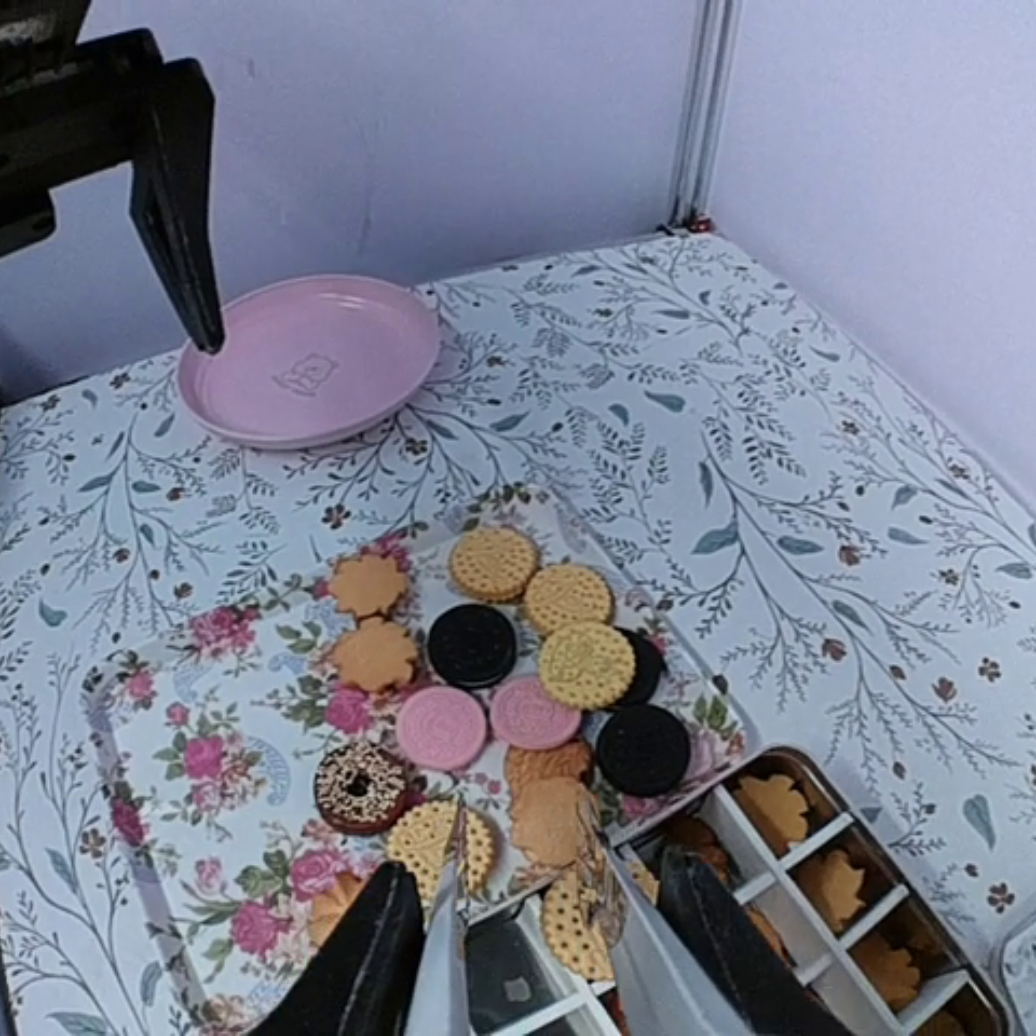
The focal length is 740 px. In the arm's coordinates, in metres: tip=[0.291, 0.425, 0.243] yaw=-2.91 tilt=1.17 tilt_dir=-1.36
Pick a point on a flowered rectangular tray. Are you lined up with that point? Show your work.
Flowered rectangular tray: pixel (214, 721)
Where the gripper would land if lowered vertically: (519, 995)
Error right in the picture ≈ -0.155 m
Error up in the picture ≈ 0.128 m
Picture right, in the arm's axes = (cos(yaw), sin(yaw)) = (cos(-2.91), sin(-2.91)) = (-0.973, -0.230)
Picture up, in the arm's axes = (-sin(yaw), cos(yaw)) = (0.230, -0.973)
Move = error right × picture right + error up × picture up = -0.155 × (-0.973, -0.230) + 0.128 × (0.230, -0.973) = (0.180, -0.089) m
Goal = tip + move = (0.291, 0.425) + (0.180, -0.089) = (0.471, 0.336) m
Distance to move = √(0.180² + (-0.089)²) = 0.201 m
Lined up (within 0.02 m)? 0.201 ≥ 0.02, so no
